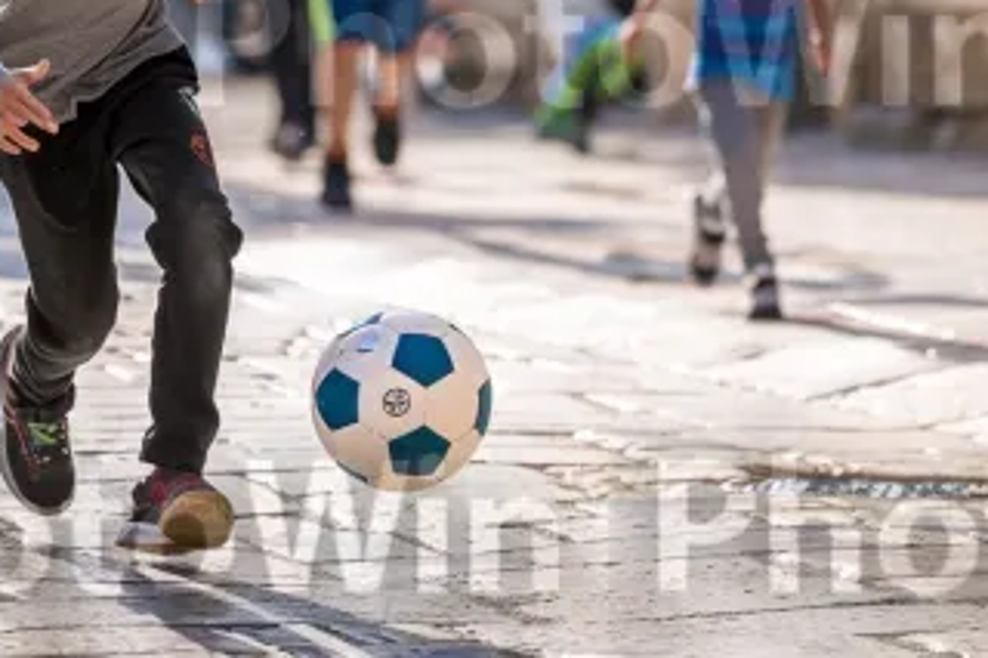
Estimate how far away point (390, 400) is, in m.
7.371
